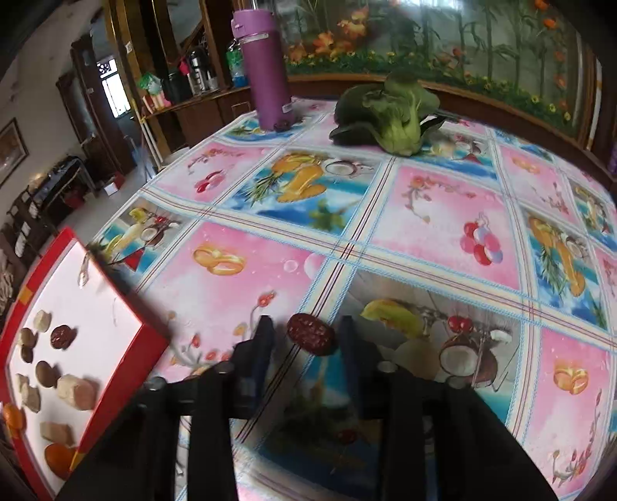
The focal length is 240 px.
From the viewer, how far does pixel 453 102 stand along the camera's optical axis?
70.6 centimetres

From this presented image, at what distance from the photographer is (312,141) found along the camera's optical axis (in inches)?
11.48

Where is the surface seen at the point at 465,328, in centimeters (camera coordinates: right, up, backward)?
(9.5, -4.0, -11.4)

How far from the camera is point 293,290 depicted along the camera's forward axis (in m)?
0.149

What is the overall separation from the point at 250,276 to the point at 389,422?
12.9 centimetres

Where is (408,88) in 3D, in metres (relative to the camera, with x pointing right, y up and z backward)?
(0.115, 0.193, -0.195)

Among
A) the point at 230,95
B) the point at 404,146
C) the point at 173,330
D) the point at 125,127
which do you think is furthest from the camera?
the point at 125,127

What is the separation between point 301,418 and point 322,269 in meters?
0.093

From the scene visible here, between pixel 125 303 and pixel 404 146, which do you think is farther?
pixel 404 146

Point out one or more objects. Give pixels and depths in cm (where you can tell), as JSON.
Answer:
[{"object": "small dark fruit", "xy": [282, 123], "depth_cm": 33.5}, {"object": "fruit-print tablecloth", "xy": [443, 216], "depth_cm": 17.3}, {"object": "dark red date", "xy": [312, 335], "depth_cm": 11.6}, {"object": "tray", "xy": [127, 308]}, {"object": "green leafy vegetable", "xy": [393, 111], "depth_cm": 20.0}]

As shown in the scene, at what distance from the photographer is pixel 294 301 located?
0.144m

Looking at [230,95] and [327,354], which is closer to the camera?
[327,354]

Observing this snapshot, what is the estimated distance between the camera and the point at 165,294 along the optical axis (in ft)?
0.527

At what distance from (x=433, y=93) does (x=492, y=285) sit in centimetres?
103.8

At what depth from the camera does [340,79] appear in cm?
85.6

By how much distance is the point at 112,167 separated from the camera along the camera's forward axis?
242.2 cm

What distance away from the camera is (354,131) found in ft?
0.802

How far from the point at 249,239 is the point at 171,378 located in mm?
119
